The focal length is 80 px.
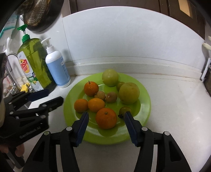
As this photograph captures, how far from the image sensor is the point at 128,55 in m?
0.27

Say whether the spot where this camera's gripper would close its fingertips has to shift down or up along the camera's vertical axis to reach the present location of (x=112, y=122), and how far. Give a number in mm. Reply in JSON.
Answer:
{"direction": "down", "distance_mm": 20}

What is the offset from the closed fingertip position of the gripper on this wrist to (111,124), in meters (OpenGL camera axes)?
(0.009, -0.026, -0.012)

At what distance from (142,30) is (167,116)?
0.27m

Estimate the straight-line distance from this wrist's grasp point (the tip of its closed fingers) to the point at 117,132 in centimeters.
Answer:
5.0

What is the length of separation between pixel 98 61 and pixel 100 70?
3.6 centimetres

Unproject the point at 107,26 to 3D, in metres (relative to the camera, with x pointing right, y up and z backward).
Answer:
(0.002, 0.203, -0.197)

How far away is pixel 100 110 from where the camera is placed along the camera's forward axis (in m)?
0.15

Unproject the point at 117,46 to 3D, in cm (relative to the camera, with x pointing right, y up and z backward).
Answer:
(3.7, 15.0, -24.7)

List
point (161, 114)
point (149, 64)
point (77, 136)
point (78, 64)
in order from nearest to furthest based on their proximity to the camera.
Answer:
point (77, 136) < point (161, 114) < point (149, 64) < point (78, 64)

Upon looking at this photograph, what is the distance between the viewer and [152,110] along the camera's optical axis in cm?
18.1

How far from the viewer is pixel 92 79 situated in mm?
263

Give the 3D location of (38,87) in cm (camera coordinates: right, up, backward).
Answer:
(-25.6, 1.2, -22.8)

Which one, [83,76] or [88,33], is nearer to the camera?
[88,33]

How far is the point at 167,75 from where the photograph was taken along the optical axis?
278 mm

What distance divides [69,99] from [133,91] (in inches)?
6.49

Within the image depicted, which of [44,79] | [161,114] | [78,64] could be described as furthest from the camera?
[78,64]

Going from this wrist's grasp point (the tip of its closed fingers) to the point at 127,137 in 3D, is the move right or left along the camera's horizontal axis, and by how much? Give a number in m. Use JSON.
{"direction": "right", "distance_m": 0.037}

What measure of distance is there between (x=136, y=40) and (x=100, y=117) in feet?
0.84

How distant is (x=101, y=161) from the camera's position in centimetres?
11.2

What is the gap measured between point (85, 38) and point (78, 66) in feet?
0.36

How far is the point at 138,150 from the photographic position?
0.12 metres

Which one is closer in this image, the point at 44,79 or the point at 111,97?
the point at 111,97

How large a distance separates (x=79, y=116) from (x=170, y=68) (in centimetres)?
37.3

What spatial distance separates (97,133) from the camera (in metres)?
0.14

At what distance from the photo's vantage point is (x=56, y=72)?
22.2 centimetres

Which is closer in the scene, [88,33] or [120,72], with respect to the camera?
[88,33]
